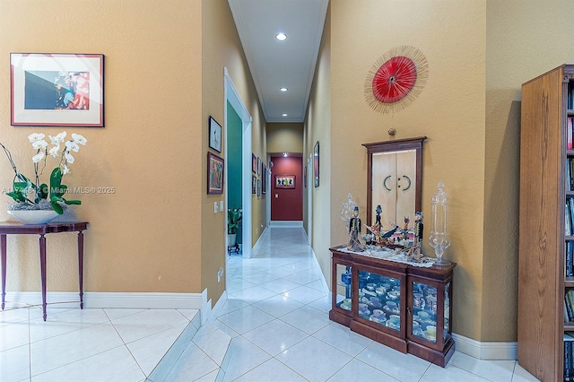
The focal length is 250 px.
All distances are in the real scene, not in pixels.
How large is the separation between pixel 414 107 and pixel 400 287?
63.7 inches

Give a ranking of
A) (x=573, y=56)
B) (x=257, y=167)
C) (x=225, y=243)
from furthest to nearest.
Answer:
1. (x=257, y=167)
2. (x=225, y=243)
3. (x=573, y=56)

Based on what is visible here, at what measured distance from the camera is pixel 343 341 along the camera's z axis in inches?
85.0

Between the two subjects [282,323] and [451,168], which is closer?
[451,168]

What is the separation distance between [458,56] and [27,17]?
3766 millimetres

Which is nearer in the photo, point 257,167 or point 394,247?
point 394,247

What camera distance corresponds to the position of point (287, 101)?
6508mm

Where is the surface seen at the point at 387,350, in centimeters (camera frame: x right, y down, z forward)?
(82, 131, 204)

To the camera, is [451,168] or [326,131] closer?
[451,168]

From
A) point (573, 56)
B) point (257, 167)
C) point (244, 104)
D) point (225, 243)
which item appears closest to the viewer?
point (573, 56)

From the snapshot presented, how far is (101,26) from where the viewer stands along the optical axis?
2234mm

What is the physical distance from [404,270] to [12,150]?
3604 mm

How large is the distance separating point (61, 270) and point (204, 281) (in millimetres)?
1281

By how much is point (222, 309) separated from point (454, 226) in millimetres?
2427

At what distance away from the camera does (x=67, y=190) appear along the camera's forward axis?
7.33 ft

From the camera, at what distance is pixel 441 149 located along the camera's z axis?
2135 mm

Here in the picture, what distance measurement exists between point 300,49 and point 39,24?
3199 mm

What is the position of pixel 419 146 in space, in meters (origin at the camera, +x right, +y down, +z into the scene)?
(1.20, -0.40, 2.24)

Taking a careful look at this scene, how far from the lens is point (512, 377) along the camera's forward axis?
1742 millimetres

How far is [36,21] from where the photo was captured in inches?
87.2

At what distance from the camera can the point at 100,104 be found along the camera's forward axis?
223 cm

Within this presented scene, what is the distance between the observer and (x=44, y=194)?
2.07 m

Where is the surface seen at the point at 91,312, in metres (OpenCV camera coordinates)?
(-1.70, 1.06, 2.15)
